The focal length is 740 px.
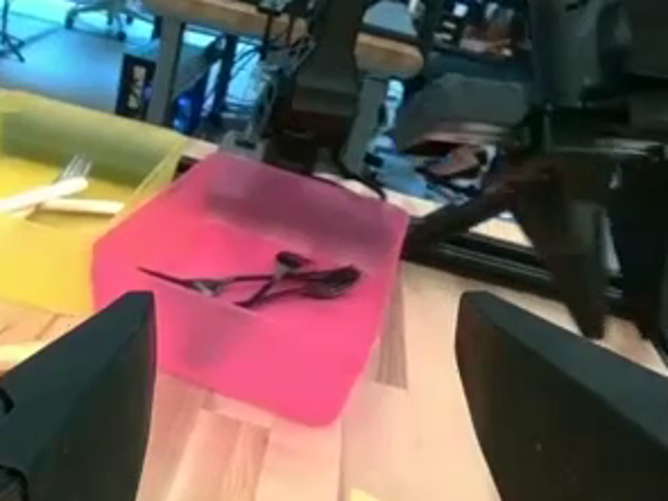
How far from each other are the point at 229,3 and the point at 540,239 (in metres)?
1.73

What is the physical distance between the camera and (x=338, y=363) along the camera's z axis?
0.43m

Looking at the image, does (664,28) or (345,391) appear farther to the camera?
(345,391)

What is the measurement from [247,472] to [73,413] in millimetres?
357

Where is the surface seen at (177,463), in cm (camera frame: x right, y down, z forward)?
(-8.6, 11.5, 39.8)

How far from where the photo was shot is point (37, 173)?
657mm

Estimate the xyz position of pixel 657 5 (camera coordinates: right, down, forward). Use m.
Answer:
(0.118, -0.091, 0.280)

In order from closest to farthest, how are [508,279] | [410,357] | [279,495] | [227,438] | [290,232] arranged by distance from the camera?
[279,495] < [227,438] < [410,357] < [290,232] < [508,279]

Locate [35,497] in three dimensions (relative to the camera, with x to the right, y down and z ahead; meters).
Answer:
(-0.025, 0.021, 0.060)

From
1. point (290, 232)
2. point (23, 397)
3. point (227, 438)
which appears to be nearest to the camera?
point (23, 397)

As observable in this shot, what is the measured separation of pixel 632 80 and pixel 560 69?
0.03 meters

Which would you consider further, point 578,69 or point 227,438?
point 227,438

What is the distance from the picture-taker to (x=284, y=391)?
449 millimetres

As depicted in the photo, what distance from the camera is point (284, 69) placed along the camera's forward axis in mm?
638

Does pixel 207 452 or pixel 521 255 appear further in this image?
pixel 521 255

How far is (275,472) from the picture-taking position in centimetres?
41.5

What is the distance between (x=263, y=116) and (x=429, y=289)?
0.22m

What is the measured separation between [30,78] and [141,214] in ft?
10.65

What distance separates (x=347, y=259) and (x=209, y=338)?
24.4cm

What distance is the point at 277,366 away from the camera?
1.454 ft

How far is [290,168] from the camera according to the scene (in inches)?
26.99

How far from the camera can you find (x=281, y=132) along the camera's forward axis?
26.34 inches

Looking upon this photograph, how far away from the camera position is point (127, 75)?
2608mm
